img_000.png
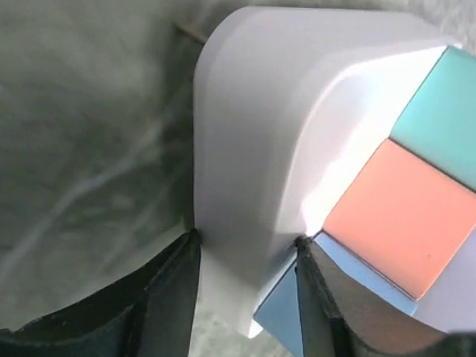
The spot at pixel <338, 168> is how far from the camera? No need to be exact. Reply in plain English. It's 138 millimetres away.
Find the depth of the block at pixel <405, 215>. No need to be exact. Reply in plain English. Roughly 153 millimetres.
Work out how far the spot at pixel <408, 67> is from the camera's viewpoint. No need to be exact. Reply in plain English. Around 136 millimetres.
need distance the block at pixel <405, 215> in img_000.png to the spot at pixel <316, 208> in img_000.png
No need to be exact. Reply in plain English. About 35 millimetres.
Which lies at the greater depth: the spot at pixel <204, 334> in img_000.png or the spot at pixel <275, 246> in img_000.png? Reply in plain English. The spot at pixel <204, 334> in img_000.png is the farther one.
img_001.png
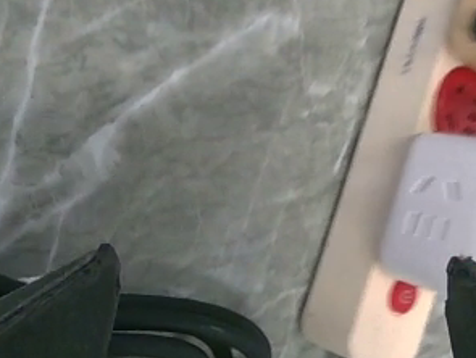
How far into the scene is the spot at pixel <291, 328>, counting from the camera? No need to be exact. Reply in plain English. It's roughly 266 millimetres from the lens.
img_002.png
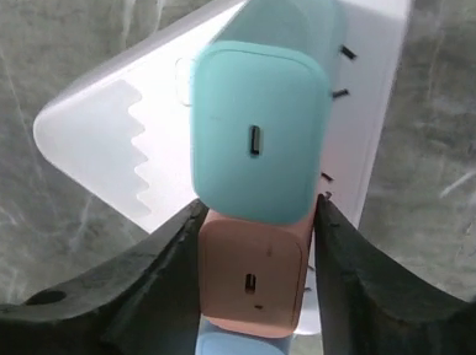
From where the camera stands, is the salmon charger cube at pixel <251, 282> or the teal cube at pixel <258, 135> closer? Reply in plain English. Going with the teal cube.
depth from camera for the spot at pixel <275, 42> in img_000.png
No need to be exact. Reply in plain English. 110 millimetres, roughly.
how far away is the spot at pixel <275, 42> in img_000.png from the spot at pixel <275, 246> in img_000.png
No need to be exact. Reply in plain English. About 60 millimetres apart.
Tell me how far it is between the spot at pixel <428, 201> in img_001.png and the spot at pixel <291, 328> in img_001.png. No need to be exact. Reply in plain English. That's roughly 88 millimetres.
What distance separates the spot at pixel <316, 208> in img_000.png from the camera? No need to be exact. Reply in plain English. Looks like 143 millimetres.
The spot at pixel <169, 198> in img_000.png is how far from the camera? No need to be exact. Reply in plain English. Approximately 153 millimetres.
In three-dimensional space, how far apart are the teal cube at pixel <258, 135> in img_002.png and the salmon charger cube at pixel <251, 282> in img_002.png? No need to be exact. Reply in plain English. The distance is about 42 millimetres.
